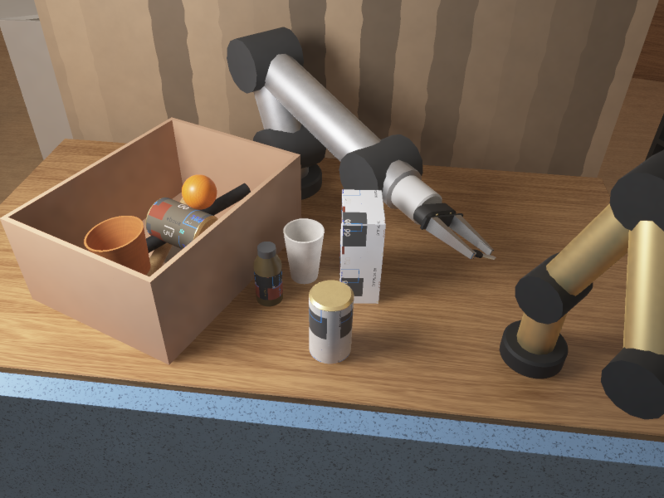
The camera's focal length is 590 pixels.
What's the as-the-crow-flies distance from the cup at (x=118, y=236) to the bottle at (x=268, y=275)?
24.9 centimetres
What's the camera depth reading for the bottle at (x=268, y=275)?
96.7 centimetres
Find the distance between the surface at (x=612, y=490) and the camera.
42.1 centimetres
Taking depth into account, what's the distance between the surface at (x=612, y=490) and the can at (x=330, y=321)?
47.9 centimetres
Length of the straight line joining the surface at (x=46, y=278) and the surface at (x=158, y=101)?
63.0 centimetres
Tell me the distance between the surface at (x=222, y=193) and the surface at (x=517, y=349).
66.3 centimetres
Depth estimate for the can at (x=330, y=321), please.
85.1 centimetres
